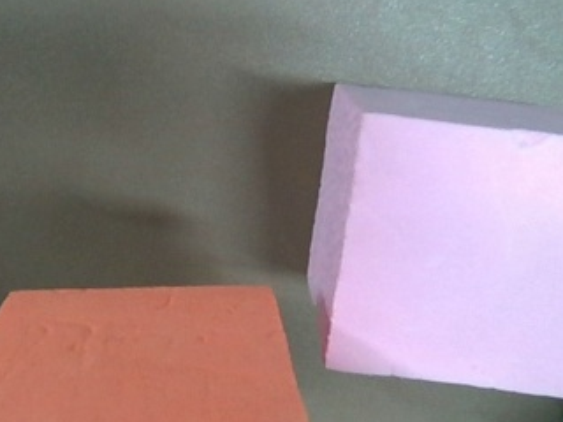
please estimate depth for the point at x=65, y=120 19.7 centimeters
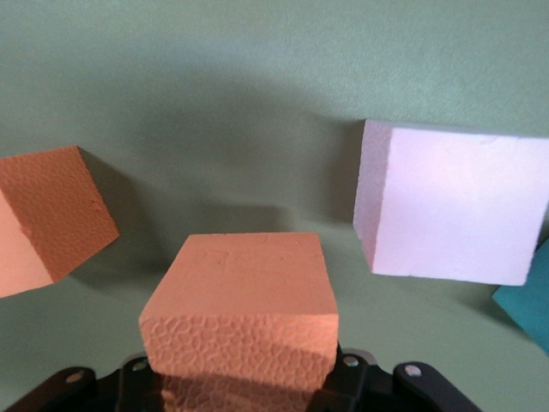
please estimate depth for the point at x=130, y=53 17.3 centimeters
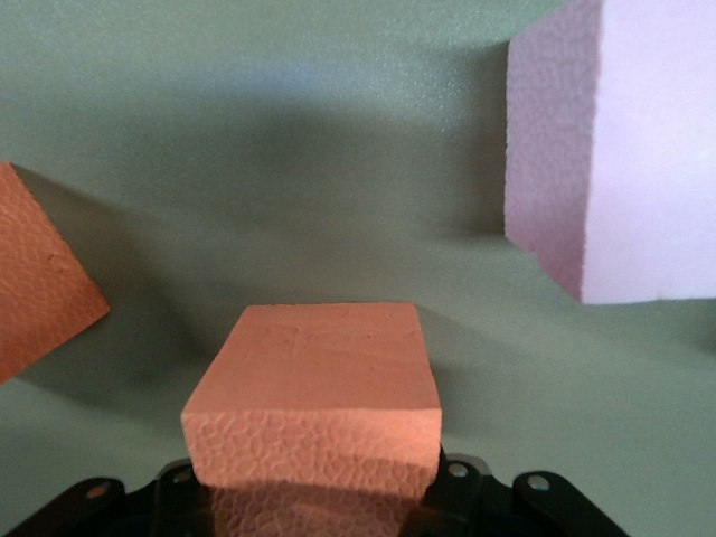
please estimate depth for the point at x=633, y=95 7.5 centimeters
